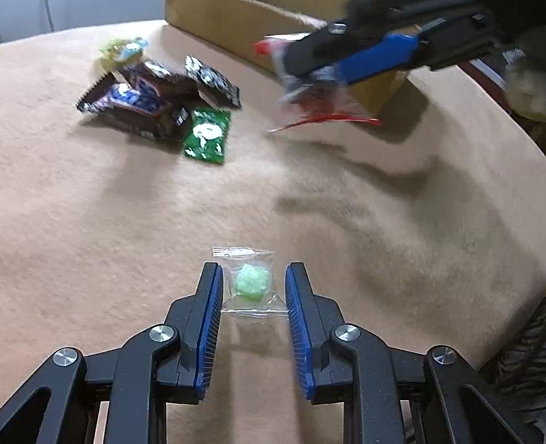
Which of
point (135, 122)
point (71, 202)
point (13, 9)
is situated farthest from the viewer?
point (13, 9)

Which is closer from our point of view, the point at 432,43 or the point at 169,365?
the point at 169,365

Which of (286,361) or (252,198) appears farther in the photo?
(252,198)

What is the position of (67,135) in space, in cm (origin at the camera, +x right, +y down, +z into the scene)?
(-13.6, -5.5, 17.6)

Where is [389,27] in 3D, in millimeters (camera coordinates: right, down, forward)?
(47, -74, 103)

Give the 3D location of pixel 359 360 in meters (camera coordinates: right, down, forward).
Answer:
(0.021, 0.033, 0.071)

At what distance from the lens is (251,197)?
7.15 inches

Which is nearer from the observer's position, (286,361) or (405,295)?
(286,361)

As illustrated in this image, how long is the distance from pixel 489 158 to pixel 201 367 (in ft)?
1.103

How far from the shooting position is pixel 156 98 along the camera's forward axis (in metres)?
0.180

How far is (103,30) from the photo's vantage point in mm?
263

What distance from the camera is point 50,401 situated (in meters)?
0.049

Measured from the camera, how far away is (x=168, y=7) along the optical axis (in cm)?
27.2

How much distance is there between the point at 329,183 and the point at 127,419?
178 millimetres

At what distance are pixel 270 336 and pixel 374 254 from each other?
7.7cm

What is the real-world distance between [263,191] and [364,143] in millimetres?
101

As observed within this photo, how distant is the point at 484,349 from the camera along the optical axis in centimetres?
15.5

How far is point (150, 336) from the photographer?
0.076 m

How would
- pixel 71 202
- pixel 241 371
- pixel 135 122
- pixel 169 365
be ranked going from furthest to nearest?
1. pixel 135 122
2. pixel 71 202
3. pixel 241 371
4. pixel 169 365

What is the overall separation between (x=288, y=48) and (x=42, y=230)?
15.7cm

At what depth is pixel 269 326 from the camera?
142 mm

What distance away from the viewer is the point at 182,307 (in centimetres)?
9.2

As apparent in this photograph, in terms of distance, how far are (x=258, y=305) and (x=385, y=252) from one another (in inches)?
3.75
